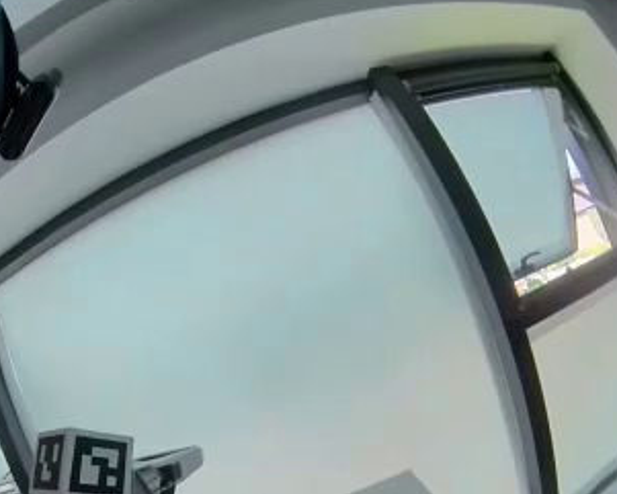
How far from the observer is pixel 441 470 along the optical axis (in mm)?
793

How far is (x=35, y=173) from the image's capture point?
68.2 cm

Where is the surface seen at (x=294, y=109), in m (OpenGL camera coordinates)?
(-0.037, 0.442, -1.023)

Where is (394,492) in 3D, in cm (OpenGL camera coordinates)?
(17.1, -41.3, -42.8)

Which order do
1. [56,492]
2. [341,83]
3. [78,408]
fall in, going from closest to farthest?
[56,492] → [78,408] → [341,83]

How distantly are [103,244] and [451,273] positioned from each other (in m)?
1.136

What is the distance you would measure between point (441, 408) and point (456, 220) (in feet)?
1.870

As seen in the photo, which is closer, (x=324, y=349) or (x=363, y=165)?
(x=324, y=349)

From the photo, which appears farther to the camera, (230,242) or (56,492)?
(230,242)

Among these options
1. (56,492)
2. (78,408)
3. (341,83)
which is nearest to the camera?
(56,492)

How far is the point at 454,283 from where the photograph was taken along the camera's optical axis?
96.8 cm

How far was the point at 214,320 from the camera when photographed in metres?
0.874

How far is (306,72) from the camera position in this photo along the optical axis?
36.89 inches

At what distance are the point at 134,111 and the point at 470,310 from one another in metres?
1.112

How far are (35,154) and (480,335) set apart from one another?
4.470 ft

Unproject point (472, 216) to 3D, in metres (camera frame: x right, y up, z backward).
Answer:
(0.484, 0.109, -0.925)

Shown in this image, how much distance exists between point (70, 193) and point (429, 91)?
1207mm

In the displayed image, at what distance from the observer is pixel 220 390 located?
2.669 feet

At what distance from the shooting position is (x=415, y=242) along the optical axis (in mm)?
995

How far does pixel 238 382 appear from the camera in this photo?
2.707 feet

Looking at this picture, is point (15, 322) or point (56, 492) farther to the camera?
point (15, 322)

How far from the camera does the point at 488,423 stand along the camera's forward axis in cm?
84.9

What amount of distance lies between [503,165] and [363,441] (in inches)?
45.93
